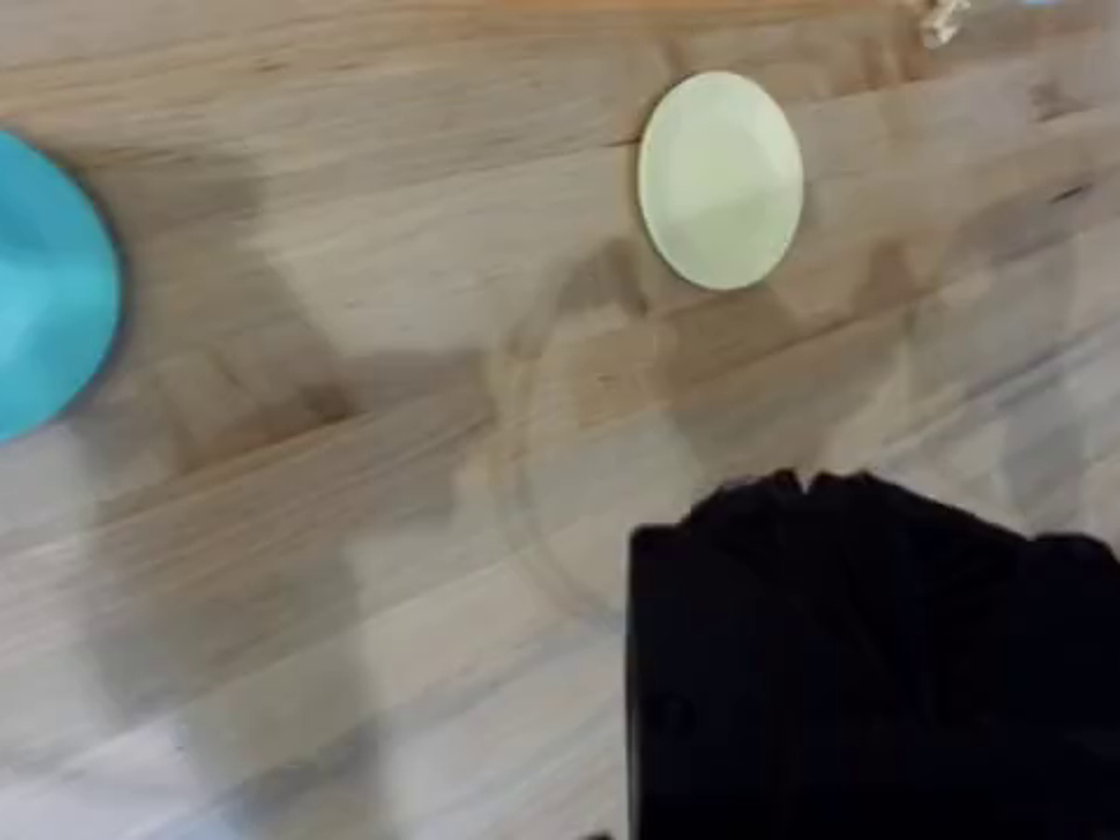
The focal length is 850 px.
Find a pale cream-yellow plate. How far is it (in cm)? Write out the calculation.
Position in the image: (722, 159)
Opposite edges: (722, 73), (722, 288)
Span in the image = 288 − 73 = 215 px
Physical span ≈ 11.4 cm
Depth = focal length × physical span / span in the image = 850 × 11.4 / 215 = 45.1 cm
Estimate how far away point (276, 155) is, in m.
0.349
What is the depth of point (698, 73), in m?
0.456
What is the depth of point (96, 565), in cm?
33.0
